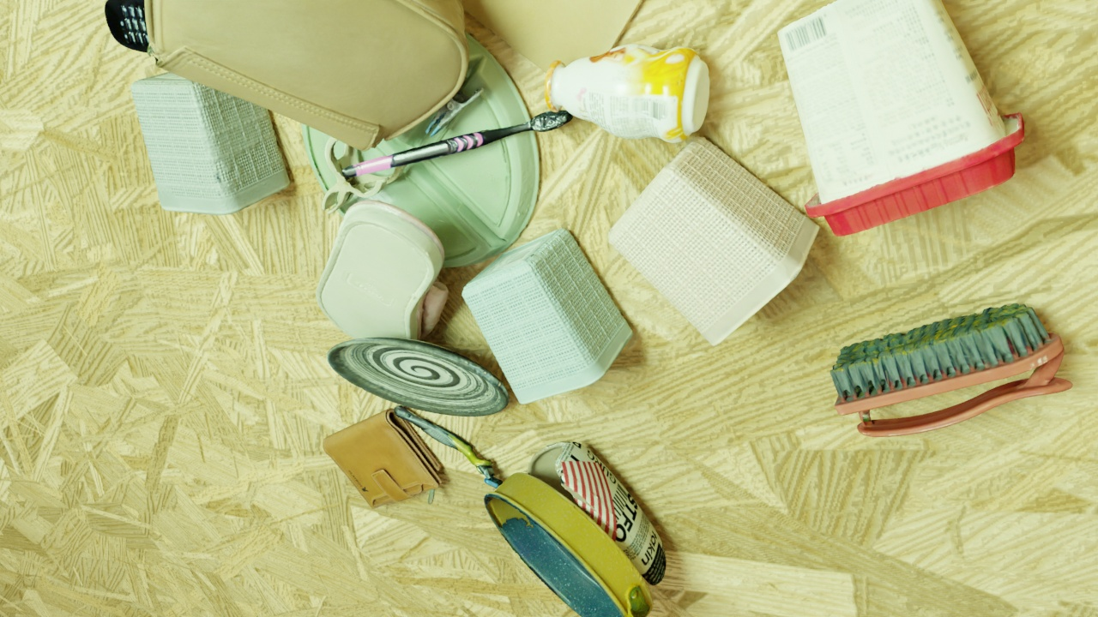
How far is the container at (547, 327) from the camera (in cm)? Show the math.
Edges: (513, 249), (586, 386)
True size across the view ≈ 13.0 cm
Size in the image = √((586 - 513)² + (386 - 249)²) = 155 px
Focal length ≈ 790 px
Depth = focal length × true size / size in the image = 790 × 13.0 / 155 = 66.3 cm
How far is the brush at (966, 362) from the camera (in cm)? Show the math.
Edges: (835, 404), (1062, 343)
True size across the view ≈ 16.5 cm
Size in the image = √((1062 - 835)² + (404 - 343)²) = 235 px
Depth = focal length × true size / size in the image = 790 × 16.5 / 235 = 55.5 cm
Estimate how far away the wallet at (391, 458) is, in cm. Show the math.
Edges: (356, 423), (414, 496)
True size across the view ≈ 10.8 cm
Size in the image = √((414 - 356)² + (496 - 423)²) = 93 px
Depth = focal length × true size / size in the image = 790 × 10.8 / 93 = 91.7 cm
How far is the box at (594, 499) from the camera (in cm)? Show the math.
Edges: (538, 452), (666, 569)
True size across the view ≈ 17.0 cm
Size in the image = √((666 - 538)² + (569 - 452)²) = 173 px
Depth = focal length × true size / size in the image = 790 × 17.0 / 173 = 77.6 cm
